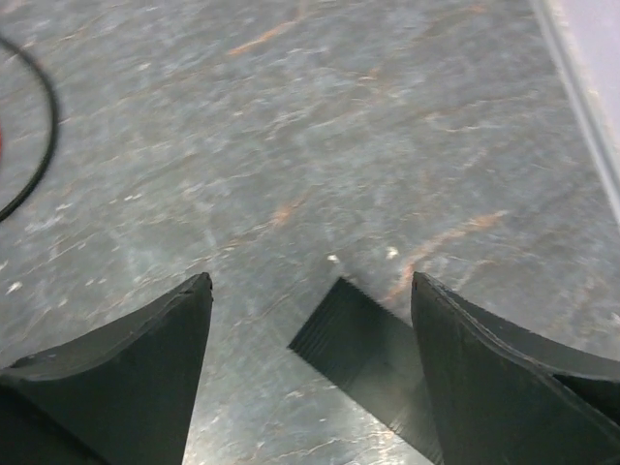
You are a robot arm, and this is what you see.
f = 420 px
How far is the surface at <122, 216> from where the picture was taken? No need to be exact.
36 cm
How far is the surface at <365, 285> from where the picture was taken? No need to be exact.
33 cm
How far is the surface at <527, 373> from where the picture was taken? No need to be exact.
7 cm
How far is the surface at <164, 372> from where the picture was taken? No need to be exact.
10 cm
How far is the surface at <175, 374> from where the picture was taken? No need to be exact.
11 cm
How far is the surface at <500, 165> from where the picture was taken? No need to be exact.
35 cm
